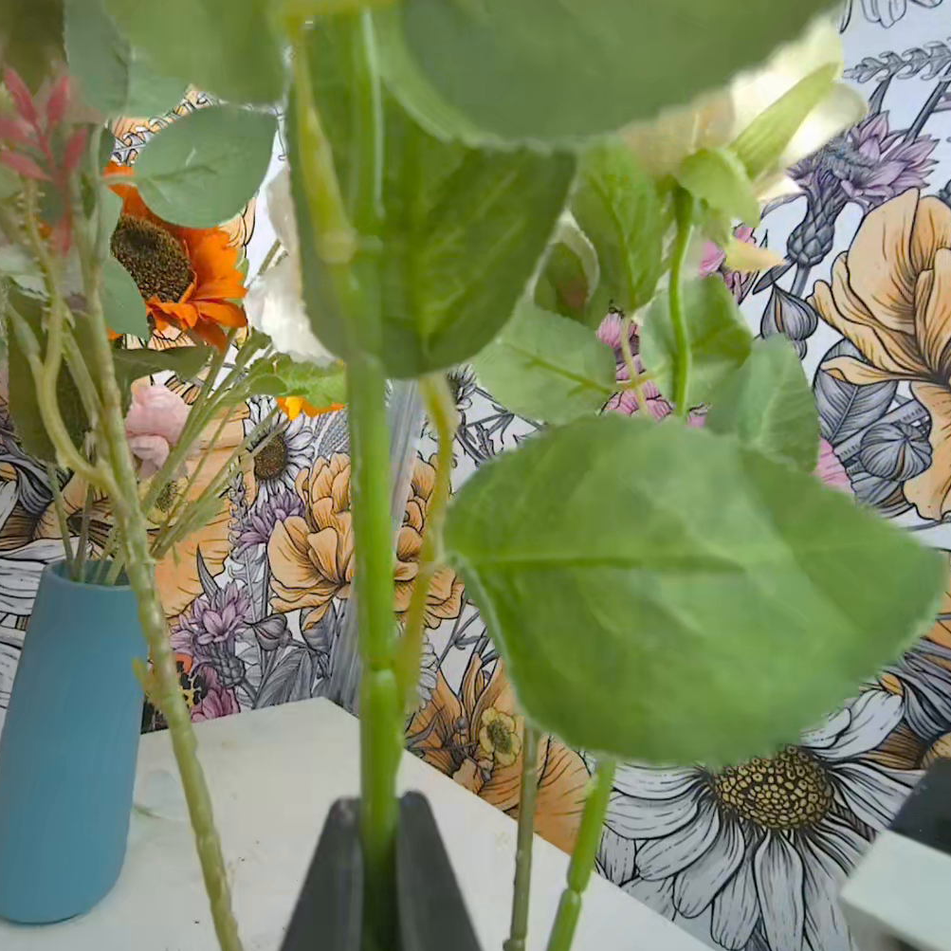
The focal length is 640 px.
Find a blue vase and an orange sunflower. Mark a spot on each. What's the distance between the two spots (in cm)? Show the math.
Blue vase: pixel (59, 798), depth ~ 41.8 cm
Orange sunflower: pixel (179, 262), depth ~ 30.7 cm
Difference in the image plane ~ 31.5 cm
Depth difference = 41.8 - 30.7 = 11.1 cm
Straight-line distance = sqrt(difference in the image plane**2 + depth difference**2) = sqrt(31.5**2 + 11.1**2) = 33.4 cm
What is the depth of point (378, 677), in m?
0.084
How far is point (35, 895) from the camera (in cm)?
41.8
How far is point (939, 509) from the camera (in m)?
0.555
